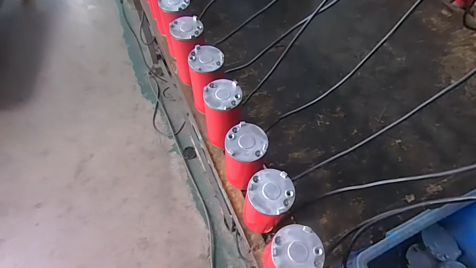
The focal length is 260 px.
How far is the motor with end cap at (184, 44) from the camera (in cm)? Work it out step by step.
Opposite edges: (185, 16), (190, 85)
True span ≈ 17.3 cm
Span in the image = √((190 - 185)² + (85 - 16)²) = 69 px
Distance = focal length × true span / span in the image = 260 × 17.3 / 69 = 65.2 cm
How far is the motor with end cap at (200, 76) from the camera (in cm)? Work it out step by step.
Opposite edges: (203, 45), (203, 113)
True span ≈ 15.9 cm
Span in the image = 113 - 45 = 68 px
Distance = focal length × true span / span in the image = 260 × 15.9 / 68 = 60.8 cm
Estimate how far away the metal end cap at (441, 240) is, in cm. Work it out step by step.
Opposite edges: (428, 227), (454, 260)
True span ≈ 8.7 cm
Span in the image = √((454 - 428)² + (260 - 227)²) = 42 px
Distance = focal length × true span / span in the image = 260 × 8.7 / 42 = 53.9 cm
